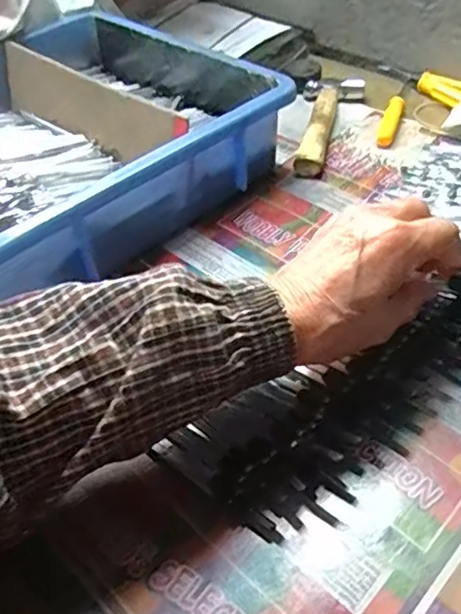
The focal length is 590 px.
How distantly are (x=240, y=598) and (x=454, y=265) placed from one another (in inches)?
8.13

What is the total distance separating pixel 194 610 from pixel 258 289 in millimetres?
151

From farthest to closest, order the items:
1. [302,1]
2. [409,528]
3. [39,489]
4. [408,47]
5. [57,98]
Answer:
1. [302,1]
2. [408,47]
3. [57,98]
4. [409,528]
5. [39,489]

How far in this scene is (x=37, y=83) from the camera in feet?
1.799

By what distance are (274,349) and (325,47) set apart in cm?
51.5

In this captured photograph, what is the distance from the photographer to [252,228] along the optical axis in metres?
0.468

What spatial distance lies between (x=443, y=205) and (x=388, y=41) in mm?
277

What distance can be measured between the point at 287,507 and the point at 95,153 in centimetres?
33.7

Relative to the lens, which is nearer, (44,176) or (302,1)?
(44,176)

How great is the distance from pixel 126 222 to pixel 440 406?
24.6cm

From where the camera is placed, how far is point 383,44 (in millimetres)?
619

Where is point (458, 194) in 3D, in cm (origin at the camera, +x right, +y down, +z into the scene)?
(17.0, -8.3, 42.8)

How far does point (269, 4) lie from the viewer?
0.701 meters

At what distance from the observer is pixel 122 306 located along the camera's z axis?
0.260 m

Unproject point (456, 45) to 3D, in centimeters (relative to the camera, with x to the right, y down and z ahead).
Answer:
(22.0, -25.4, 56.2)

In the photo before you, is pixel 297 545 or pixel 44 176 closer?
pixel 297 545

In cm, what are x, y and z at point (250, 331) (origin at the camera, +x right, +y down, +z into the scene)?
(1.0, 1.1, 26.9)

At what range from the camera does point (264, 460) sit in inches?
11.86

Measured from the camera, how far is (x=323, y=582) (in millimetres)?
276

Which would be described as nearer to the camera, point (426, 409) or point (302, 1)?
point (426, 409)

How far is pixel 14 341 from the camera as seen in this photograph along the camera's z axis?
0.843 feet

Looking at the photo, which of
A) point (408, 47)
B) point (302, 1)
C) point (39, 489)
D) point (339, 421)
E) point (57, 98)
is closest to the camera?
point (39, 489)

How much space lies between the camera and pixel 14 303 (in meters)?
0.268
